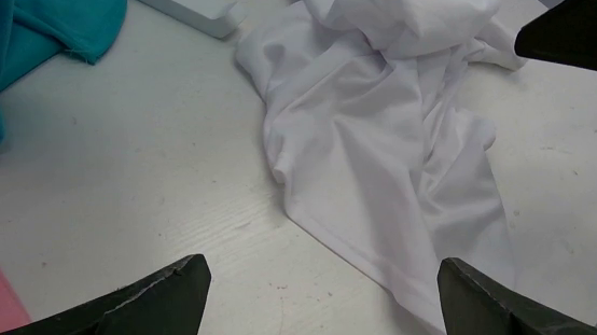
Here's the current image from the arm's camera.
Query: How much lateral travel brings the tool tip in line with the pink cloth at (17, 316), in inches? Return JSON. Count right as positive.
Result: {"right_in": -7.0}
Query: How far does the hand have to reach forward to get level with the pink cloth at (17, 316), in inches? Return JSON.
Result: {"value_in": 1.0}
